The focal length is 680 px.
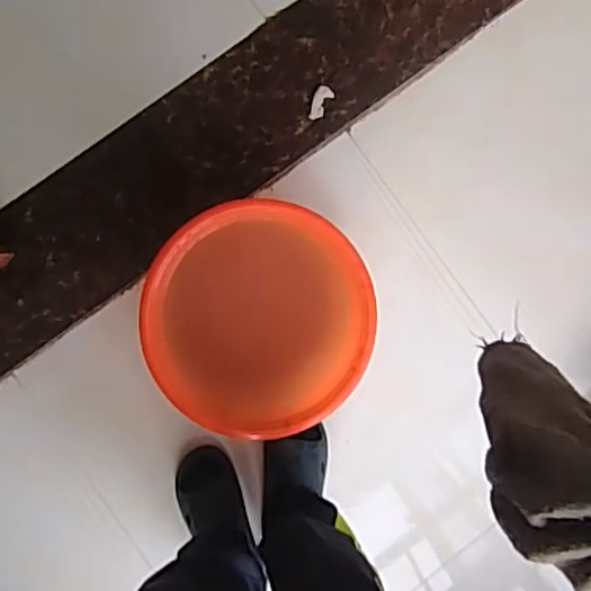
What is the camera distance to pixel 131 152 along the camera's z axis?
50.61 inches

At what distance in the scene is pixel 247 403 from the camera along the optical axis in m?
1.241

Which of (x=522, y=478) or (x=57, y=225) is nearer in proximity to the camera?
(x=522, y=478)

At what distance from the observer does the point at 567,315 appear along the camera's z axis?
1514mm

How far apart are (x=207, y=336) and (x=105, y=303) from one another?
0.239 metres

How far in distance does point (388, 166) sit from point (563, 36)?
47.0cm

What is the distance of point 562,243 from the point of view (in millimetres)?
1487

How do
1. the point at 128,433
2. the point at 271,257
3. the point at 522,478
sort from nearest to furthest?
1. the point at 522,478
2. the point at 271,257
3. the point at 128,433

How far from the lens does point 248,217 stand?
3.970ft

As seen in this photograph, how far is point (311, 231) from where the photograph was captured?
1.220 meters

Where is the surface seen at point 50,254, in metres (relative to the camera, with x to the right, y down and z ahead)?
(-0.471, -0.082, 1.283)

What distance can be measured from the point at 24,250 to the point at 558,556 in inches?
40.11

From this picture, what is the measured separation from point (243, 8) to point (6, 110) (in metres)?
0.518

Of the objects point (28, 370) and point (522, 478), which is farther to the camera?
point (28, 370)

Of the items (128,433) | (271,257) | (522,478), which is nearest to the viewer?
(522,478)

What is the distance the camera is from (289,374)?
1245mm

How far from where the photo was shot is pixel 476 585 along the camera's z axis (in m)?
2.210

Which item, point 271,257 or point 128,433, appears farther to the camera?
point 128,433

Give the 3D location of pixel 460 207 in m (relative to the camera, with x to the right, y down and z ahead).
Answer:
(0.350, -0.193, 1.441)

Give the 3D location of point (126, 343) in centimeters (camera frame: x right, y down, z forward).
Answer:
(-33.2, 8.7, 134.3)

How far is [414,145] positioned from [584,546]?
2.963 feet

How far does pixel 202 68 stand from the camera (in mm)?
1285

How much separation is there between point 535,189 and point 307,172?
1.650 ft
